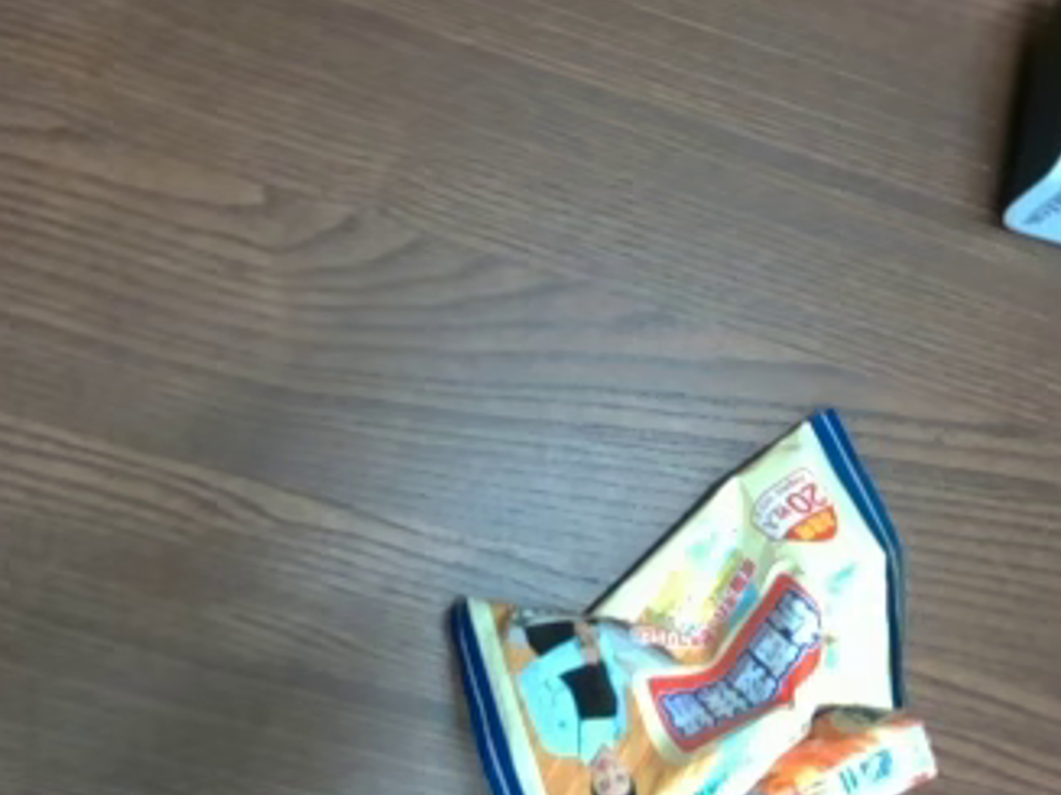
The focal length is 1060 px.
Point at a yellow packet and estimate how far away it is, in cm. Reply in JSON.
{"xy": [640, 699], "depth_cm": 41.9}
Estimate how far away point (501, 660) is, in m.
0.417
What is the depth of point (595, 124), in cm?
47.4
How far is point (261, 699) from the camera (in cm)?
44.0
